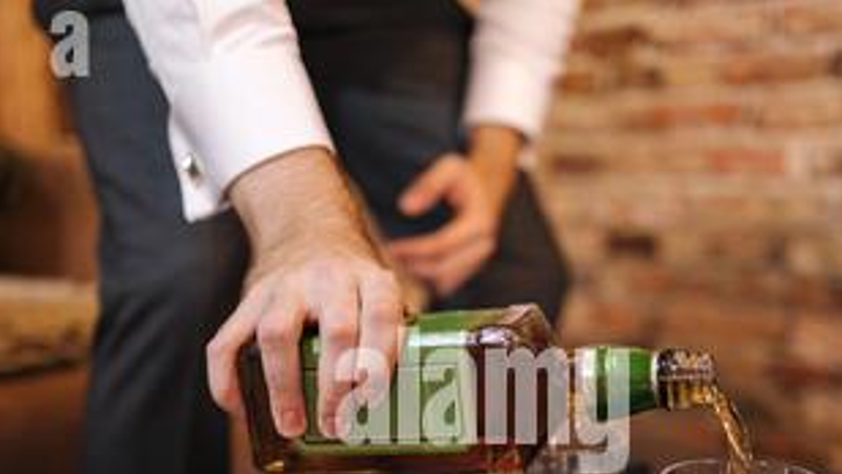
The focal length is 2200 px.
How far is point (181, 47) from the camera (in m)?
1.469
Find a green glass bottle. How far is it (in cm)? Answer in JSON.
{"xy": [472, 399], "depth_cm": 121.5}
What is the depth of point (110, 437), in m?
1.714
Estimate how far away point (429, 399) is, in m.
1.224
